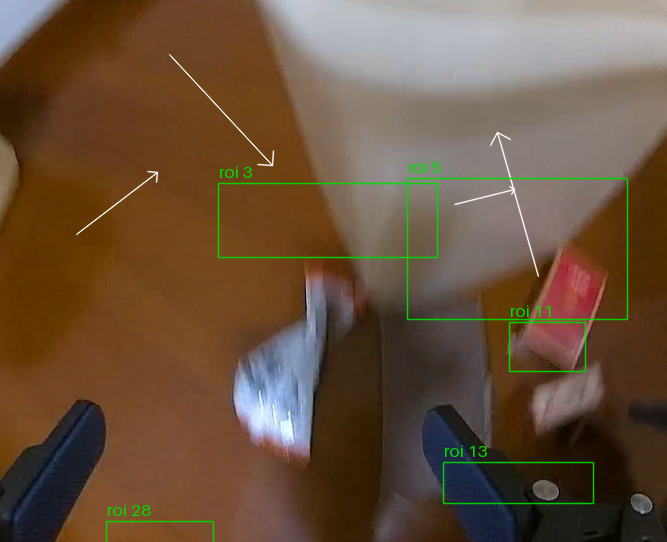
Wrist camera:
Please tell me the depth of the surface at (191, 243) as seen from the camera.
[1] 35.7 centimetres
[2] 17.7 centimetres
1
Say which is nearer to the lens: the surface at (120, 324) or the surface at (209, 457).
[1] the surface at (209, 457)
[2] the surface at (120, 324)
1
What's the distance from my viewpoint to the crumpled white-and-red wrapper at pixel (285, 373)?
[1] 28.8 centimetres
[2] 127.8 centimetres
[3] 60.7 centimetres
1
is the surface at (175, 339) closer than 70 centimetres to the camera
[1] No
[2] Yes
2
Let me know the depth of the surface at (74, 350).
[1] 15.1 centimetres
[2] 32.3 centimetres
2
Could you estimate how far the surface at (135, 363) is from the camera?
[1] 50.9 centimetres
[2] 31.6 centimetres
2
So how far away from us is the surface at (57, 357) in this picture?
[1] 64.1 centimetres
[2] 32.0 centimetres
2
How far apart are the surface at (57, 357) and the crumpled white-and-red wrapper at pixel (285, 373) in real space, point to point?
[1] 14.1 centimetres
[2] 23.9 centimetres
2
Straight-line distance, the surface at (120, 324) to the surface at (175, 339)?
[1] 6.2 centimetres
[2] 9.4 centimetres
1
